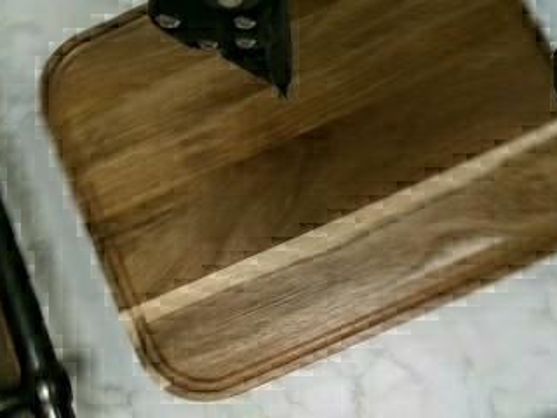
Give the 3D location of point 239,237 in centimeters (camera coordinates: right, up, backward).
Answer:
(-3.0, -2.2, -41.4)

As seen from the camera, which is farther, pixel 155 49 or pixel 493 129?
pixel 155 49

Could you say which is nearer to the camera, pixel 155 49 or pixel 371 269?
pixel 371 269

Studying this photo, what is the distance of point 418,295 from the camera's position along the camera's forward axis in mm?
400

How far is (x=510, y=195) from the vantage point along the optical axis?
402 millimetres

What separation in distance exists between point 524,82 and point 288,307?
255 mm

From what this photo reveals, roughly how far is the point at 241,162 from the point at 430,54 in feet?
0.571

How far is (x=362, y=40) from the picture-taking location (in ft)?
1.404

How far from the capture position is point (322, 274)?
1.330 feet

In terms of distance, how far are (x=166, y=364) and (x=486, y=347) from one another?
240 millimetres

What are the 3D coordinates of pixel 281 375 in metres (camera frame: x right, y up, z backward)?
(0.002, -0.123, -0.400)

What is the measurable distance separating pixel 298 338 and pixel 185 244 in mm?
112

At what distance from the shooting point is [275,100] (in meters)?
0.427

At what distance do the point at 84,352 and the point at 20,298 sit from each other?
0.298ft

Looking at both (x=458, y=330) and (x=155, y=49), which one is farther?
(x=155, y=49)

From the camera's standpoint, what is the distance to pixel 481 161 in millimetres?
406

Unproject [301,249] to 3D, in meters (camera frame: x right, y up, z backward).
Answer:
(0.018, -0.031, -0.409)

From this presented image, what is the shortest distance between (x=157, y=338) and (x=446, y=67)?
12.07 inches

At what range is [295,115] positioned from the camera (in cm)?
42.4

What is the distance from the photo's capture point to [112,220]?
1.399 ft

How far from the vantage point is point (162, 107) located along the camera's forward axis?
0.435 metres
